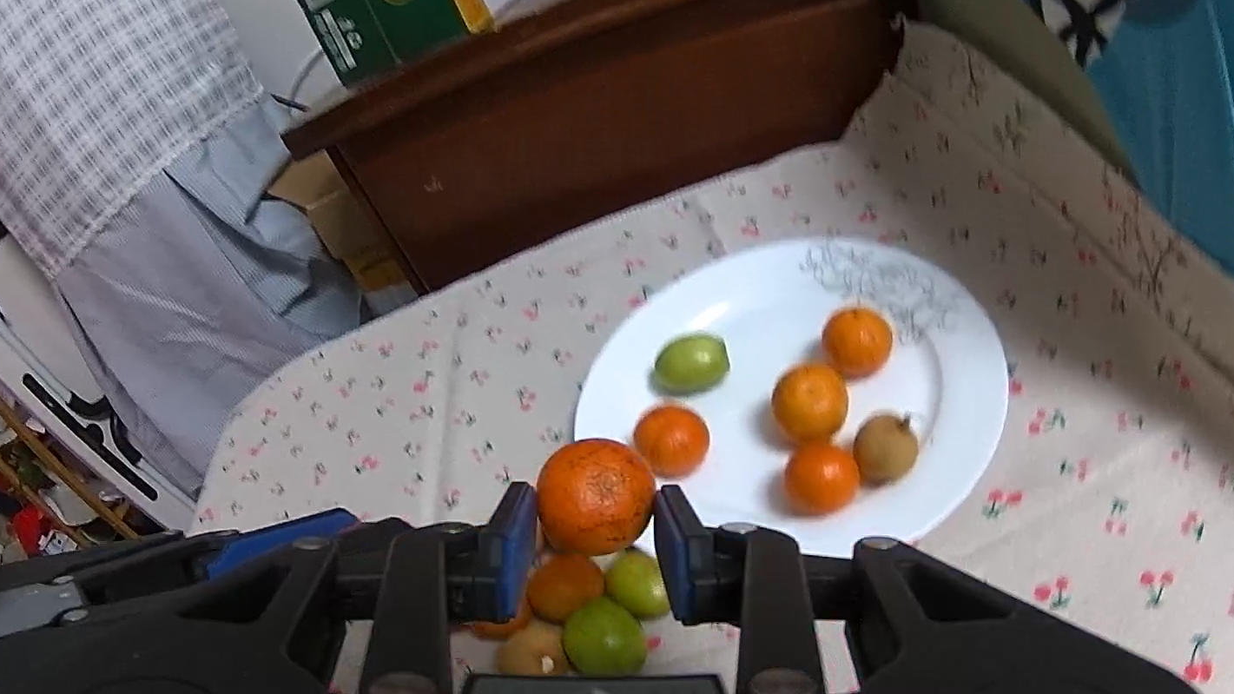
The green fruit near <689, 361> is roughly 4 cm across.
The camera sees the green fruit near <689, 361> at a depth of 31 cm.
Looking through the camera, the brown fruit near <884, 448> is about 23 cm away.
